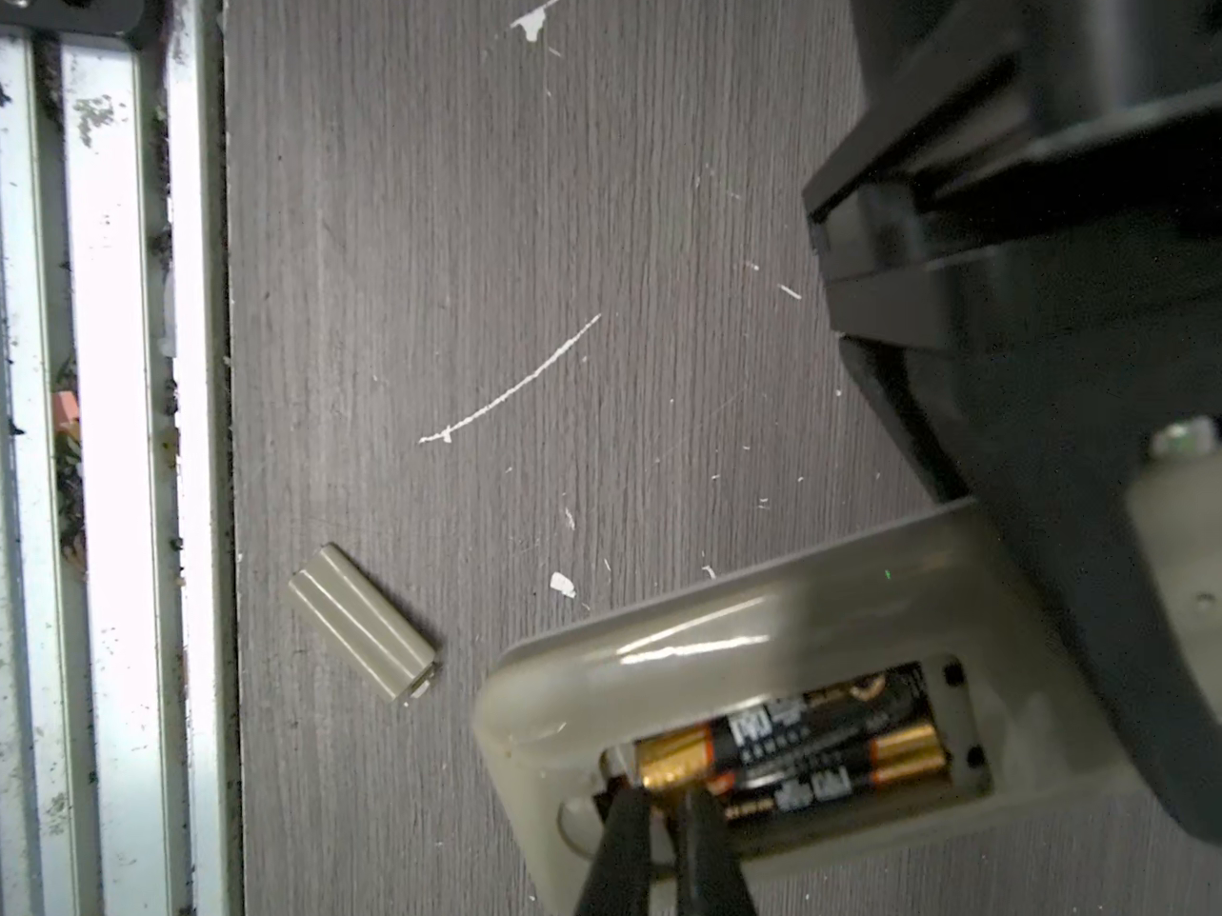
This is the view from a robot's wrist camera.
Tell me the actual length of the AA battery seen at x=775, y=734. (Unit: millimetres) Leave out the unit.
45
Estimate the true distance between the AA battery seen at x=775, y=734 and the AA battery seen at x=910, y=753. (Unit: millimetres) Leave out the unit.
21
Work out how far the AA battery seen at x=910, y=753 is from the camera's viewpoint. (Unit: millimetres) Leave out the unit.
99
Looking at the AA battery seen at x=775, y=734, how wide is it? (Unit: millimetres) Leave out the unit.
11
